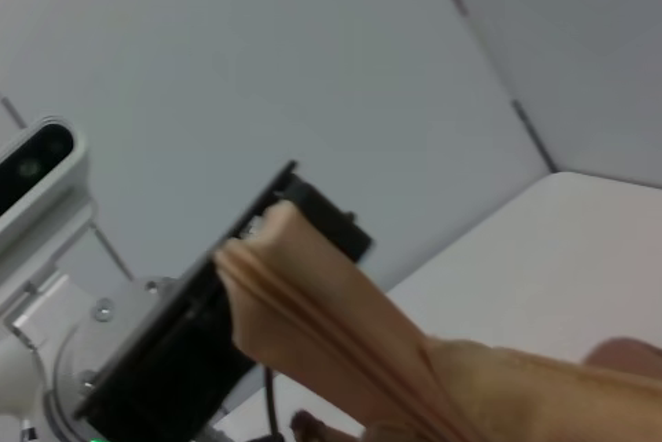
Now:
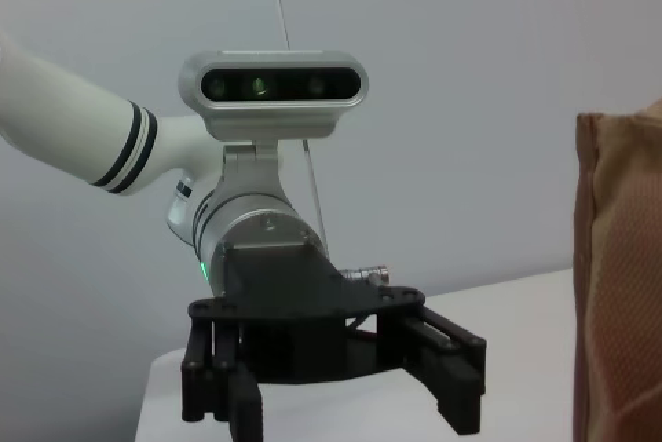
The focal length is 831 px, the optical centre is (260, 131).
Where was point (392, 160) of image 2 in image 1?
[218, 235]
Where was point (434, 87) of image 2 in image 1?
[227, 146]
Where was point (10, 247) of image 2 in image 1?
out of view
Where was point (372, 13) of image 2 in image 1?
[132, 100]
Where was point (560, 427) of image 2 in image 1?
out of view
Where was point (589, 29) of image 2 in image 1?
[352, 27]
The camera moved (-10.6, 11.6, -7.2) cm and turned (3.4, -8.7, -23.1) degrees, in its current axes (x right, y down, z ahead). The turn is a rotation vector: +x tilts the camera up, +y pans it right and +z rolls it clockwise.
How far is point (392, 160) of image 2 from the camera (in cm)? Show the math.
In image 1: (218, 235)
Lens distortion: small
Without the rotation = (218, 235) rotated by (-3.4, 8.7, 23.1) degrees = (293, 284)
Shift in y = 284 - 160 = 124 px
Pixels from centre = 284 - 131 = 153 px
Depth = (focal length * move down - pixels from centre * move ahead) / shift = (831 * 11.6 - 153 * (-7.2)) / 124 = (9639.6 - (-1101.6)) / 124 = 10741.2 / 124 = 86.6 cm
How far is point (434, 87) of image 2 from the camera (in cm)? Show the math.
In image 1: (227, 146)
Lens distortion: small
Without the rotation = (227, 146) rotated by (-3.4, 8.7, 23.1) degrees = (337, 205)
Shift in y = 205 - 87 = 118 px
Pixels from centre = 205 - 131 = 74 px
Depth = (focal length * move down - pixels from centre * move ahead) / shift = (831 * 11.6 - 74 * (-7.2)) / 118 = (9639.6 - (-532.8)) / 118 = 10172.4 / 118 = 86.2 cm
